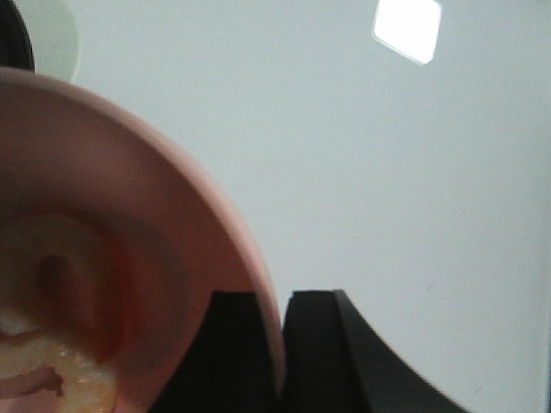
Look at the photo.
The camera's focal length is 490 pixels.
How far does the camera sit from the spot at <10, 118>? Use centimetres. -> Somewhere near 12.2 cm.
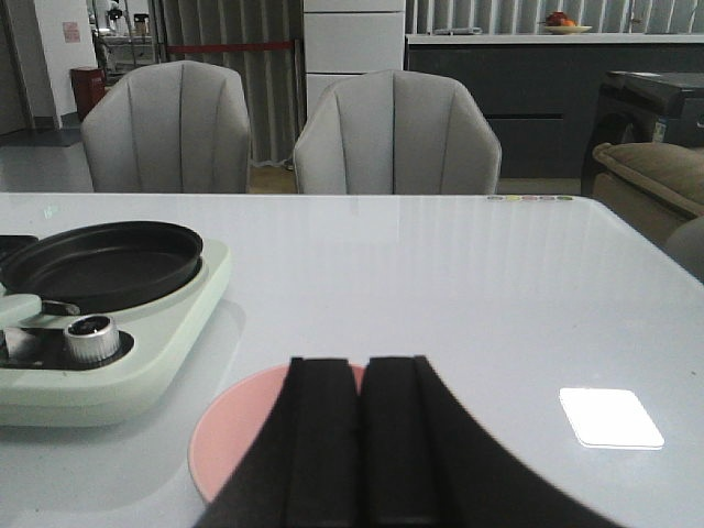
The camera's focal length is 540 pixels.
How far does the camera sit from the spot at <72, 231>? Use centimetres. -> Somewhere near 54.6 cm.
